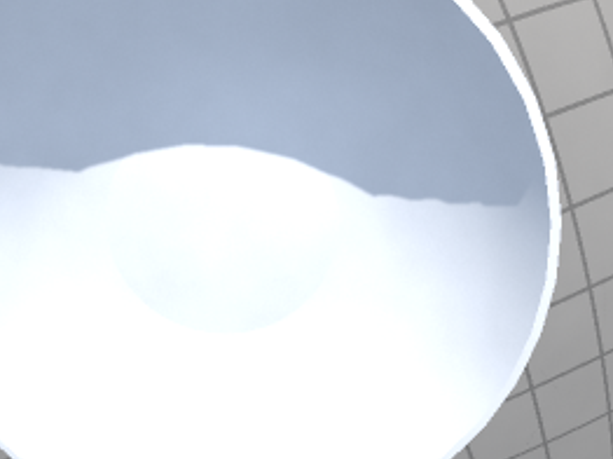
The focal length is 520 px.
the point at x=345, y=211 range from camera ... 16 cm.
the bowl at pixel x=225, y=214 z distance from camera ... 16 cm.
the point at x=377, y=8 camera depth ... 12 cm.
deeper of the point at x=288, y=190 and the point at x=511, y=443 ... The point at x=511, y=443.
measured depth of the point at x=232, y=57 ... 14 cm.
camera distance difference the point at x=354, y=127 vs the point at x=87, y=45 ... 2 cm.
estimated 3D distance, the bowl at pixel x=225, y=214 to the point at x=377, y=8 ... 8 cm.
